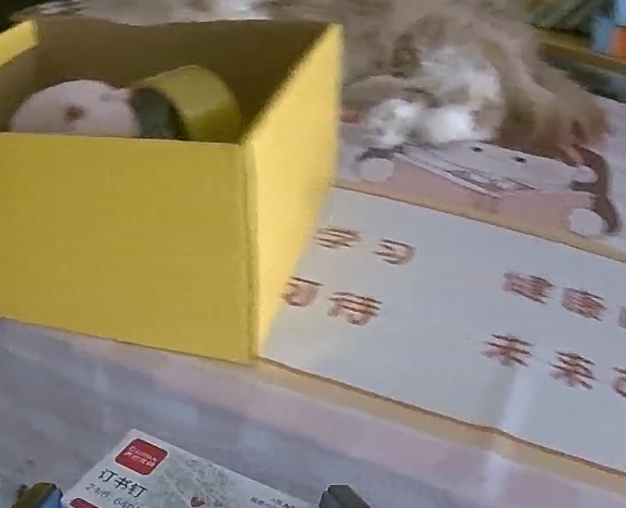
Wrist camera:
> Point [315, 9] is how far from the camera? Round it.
63 centimetres
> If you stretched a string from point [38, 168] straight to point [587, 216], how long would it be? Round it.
38 centimetres
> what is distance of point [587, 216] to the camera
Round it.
49 centimetres
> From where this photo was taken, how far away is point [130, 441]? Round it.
14 centimetres
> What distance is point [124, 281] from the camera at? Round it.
32 centimetres
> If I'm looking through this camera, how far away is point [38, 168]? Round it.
30 centimetres
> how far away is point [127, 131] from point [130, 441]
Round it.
32 centimetres
